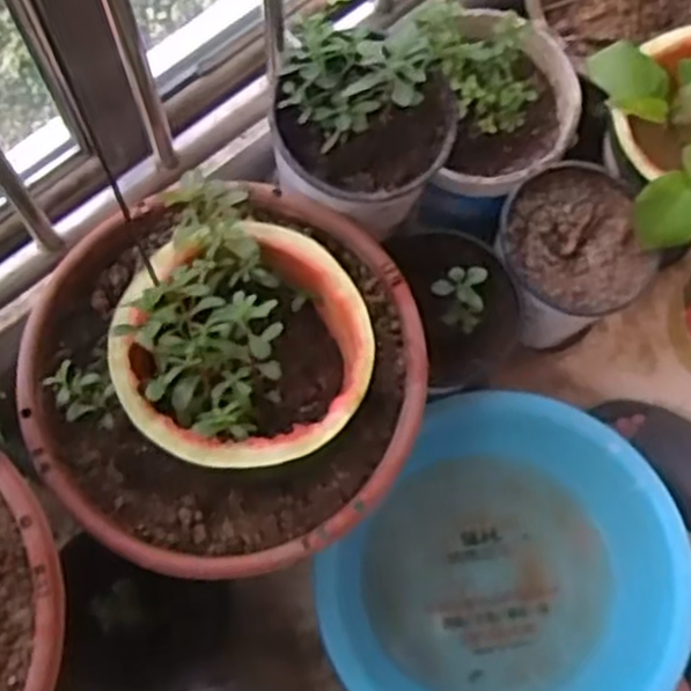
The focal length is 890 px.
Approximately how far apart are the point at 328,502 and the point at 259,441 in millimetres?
98

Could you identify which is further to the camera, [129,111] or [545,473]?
[545,473]

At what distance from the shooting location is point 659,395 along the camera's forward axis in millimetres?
1055

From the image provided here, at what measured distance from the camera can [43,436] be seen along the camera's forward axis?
0.721m

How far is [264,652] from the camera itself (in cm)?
93.6

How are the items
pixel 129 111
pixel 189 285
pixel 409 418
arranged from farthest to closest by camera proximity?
pixel 129 111 → pixel 409 418 → pixel 189 285

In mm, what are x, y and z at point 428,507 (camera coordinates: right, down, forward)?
(93, 181, 992)

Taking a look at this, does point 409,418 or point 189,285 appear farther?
point 409,418

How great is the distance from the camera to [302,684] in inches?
36.58

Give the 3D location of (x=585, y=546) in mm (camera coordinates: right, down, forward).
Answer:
(266, 225, 997)

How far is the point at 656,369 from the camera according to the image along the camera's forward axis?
1062 millimetres

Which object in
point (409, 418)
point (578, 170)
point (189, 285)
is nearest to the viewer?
point (189, 285)

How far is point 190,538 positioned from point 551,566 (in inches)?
17.89

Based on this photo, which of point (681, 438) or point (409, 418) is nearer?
point (409, 418)

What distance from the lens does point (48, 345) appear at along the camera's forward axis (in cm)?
75.3

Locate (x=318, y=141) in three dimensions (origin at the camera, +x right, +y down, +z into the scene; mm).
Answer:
(-24, -180, 793)

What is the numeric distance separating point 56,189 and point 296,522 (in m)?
0.397

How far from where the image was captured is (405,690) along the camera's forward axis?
2.880 feet

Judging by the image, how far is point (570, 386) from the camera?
1.046m

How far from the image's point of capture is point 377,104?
2.505ft

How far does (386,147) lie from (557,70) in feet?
0.951

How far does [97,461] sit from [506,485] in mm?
476

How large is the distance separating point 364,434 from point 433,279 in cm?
21.1
